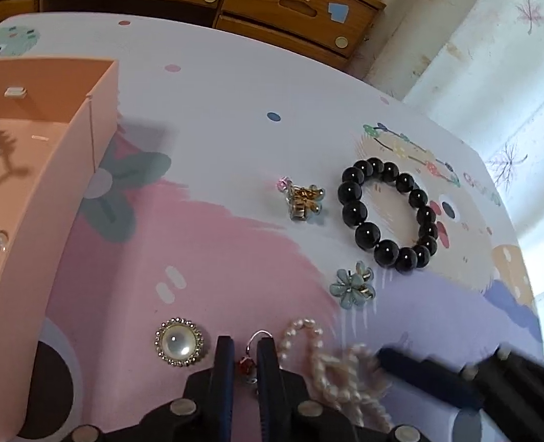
How far does point (16, 208) lie from the point of view of this shot? (Unit: mm) A rough figure will do. 116 millimetres
Give a pixel on a big table, and its distance along the optical axis in mm. (242, 91), 232 millimetres
round pearl brooch visible? yes
Do you see a pink box anywhere? yes
Locate a small blue flower clip with one point. (353, 287)
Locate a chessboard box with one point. I don't see the chessboard box anywhere in the frame.
